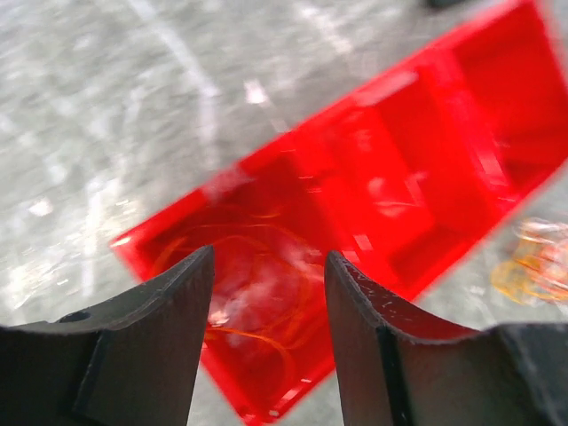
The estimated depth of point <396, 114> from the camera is 31.9 cm.
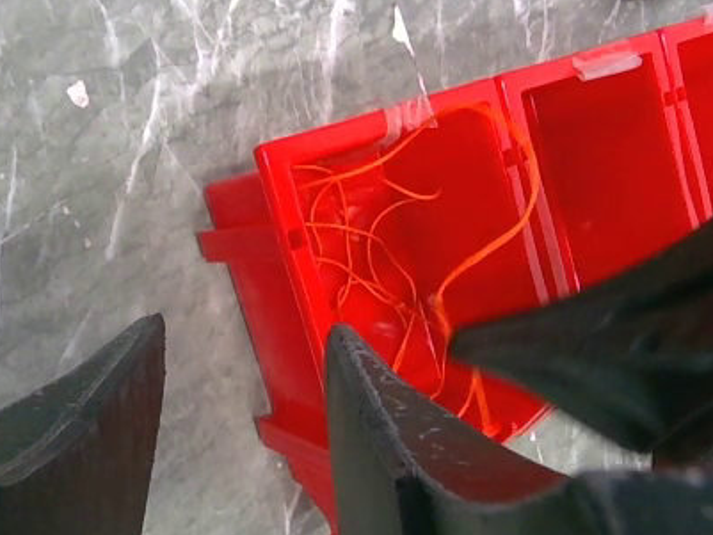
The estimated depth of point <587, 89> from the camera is 42.6 cm.
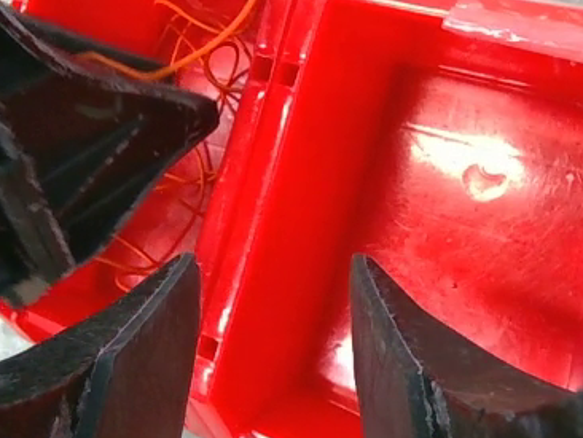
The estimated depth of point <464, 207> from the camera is 24.1 cm.
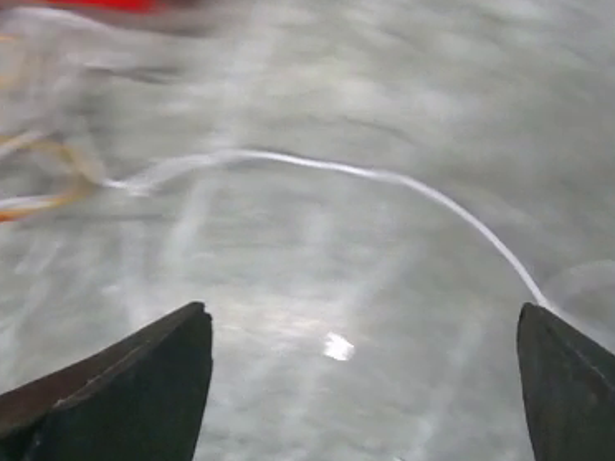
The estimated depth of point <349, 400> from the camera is 26.8 cm.
